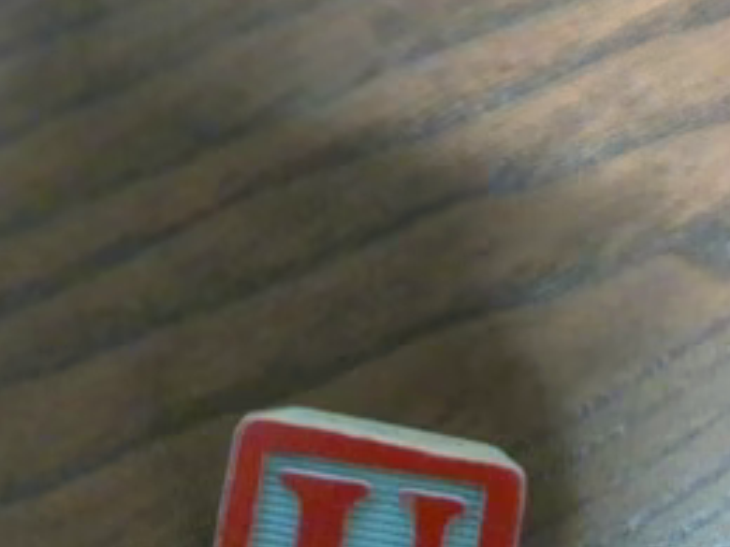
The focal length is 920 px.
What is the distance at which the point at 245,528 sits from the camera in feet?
0.302

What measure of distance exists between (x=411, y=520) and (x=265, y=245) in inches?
1.98

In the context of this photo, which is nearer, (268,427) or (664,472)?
(268,427)

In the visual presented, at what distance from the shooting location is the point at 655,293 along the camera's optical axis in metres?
0.123

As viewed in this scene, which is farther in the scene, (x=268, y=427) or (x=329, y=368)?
(x=329, y=368)

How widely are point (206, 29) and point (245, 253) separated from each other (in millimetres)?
33

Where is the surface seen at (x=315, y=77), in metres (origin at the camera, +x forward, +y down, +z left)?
(0.131, -0.028, 0.007)

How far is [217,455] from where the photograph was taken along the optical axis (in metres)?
0.125

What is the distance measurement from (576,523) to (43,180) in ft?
0.289

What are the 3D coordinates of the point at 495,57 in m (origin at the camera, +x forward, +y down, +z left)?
(0.129, -0.030, -0.019)

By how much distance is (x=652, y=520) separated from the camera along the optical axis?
0.392 ft

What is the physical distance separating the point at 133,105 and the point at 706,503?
3.81 inches

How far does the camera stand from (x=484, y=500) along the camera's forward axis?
0.091 m

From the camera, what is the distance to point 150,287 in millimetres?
128

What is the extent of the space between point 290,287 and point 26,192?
4.0 centimetres

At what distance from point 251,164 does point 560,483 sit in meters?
0.061

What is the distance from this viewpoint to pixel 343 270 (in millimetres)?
127

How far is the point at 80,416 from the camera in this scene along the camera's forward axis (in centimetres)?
12.7

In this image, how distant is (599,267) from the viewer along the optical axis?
12.4cm

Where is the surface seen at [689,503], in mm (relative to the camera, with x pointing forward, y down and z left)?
(119, 31, -44)

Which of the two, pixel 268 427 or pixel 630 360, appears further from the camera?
pixel 630 360
